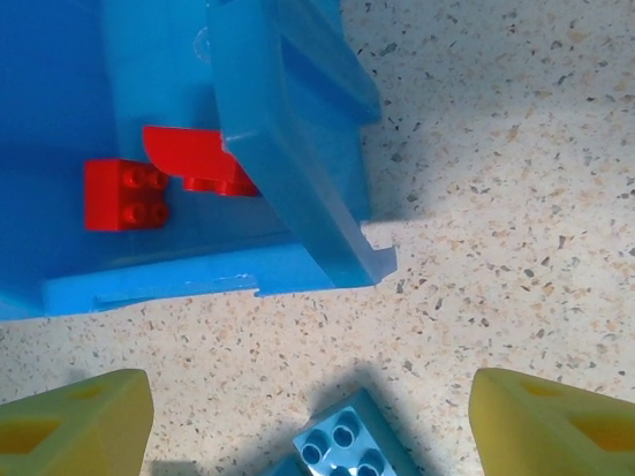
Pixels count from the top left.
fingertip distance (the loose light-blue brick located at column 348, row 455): 9.9 centimetres
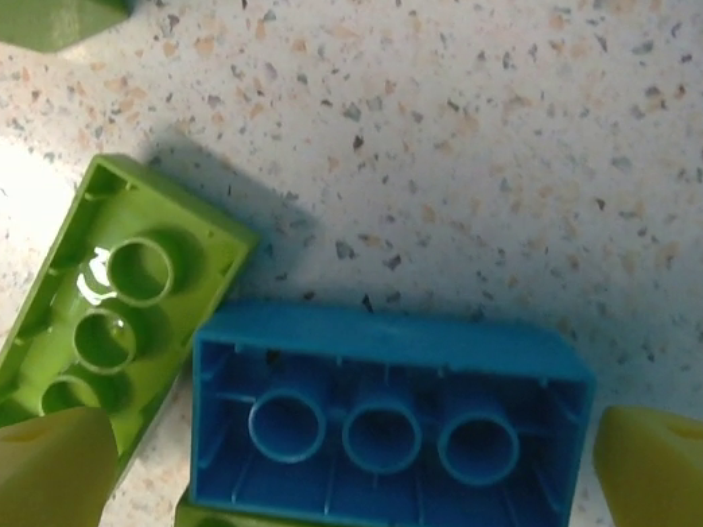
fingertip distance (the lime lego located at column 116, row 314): 4.8 centimetres
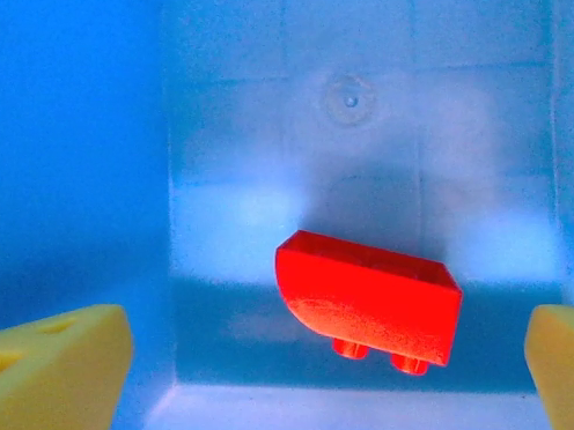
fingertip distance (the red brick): 3.1 centimetres
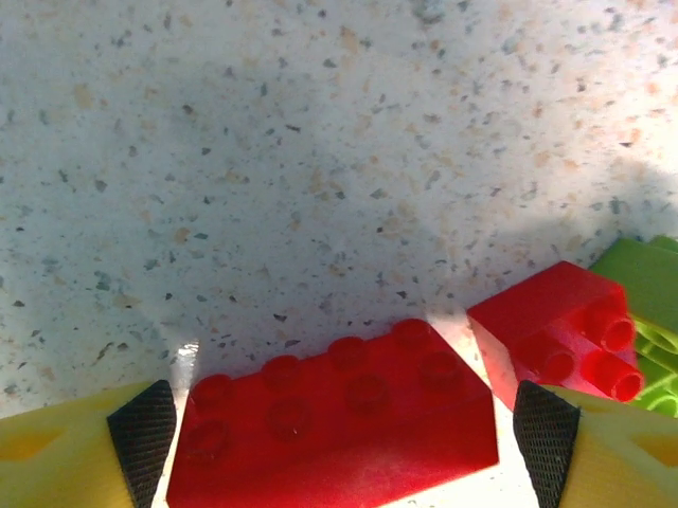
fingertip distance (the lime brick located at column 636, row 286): 7.8 centimetres
